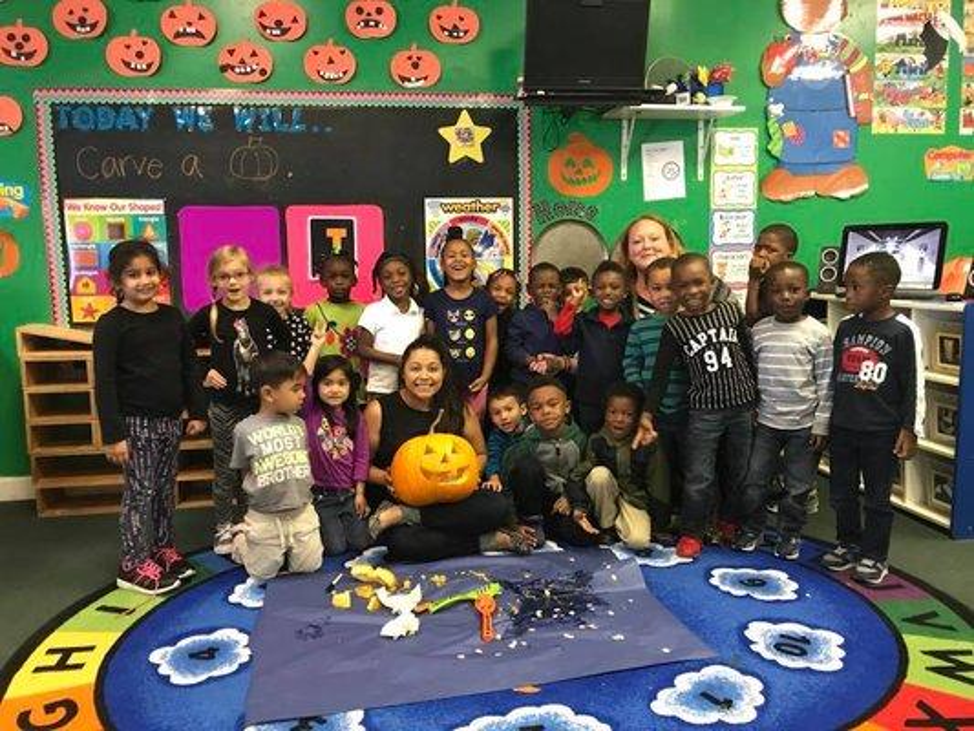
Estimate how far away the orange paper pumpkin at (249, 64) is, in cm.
438.3
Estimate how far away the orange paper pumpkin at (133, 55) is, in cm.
428.9
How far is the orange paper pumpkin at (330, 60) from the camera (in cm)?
444.5
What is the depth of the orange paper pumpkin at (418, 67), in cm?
452.0
